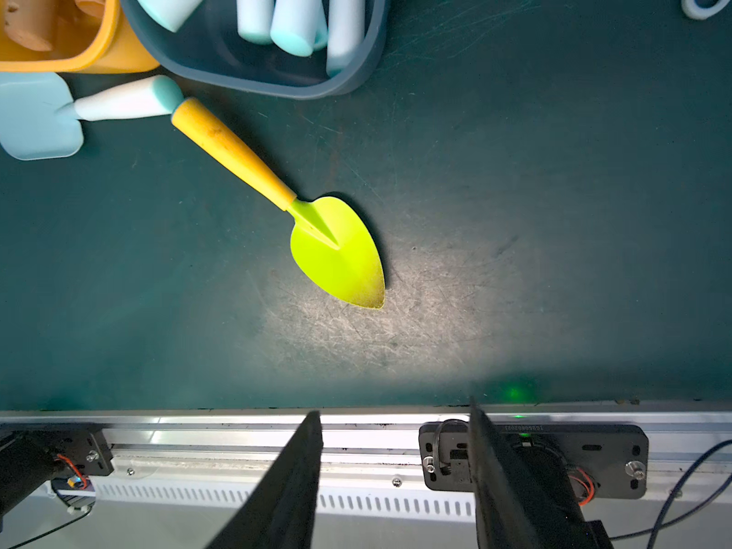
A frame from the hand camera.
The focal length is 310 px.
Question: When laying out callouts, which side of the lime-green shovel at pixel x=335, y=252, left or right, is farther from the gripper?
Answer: Left.

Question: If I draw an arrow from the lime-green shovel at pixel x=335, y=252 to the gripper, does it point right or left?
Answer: Right.

